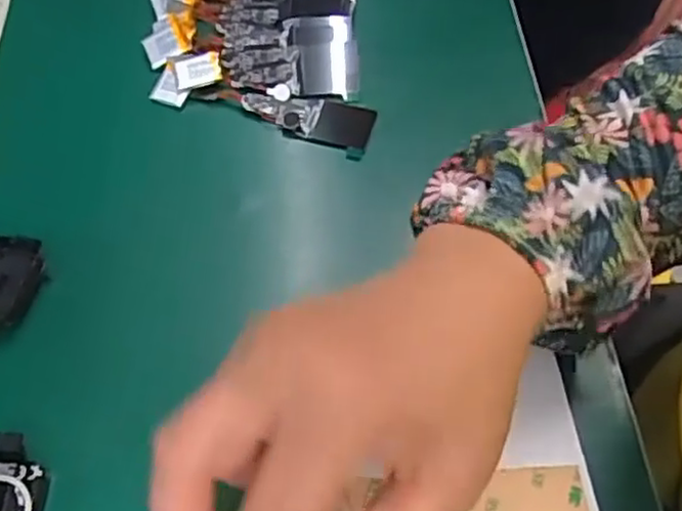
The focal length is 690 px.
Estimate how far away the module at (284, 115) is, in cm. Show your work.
Opposite edges: (158, 76), (371, 135)
Actual span ≈ 11.8 cm
Span in pixels = √((371 − 158)² + (135 − 76)²) = 221 px
Depth = focal length × actual span / span in pixels = 690 × 11.8 / 221 = 36.8 cm
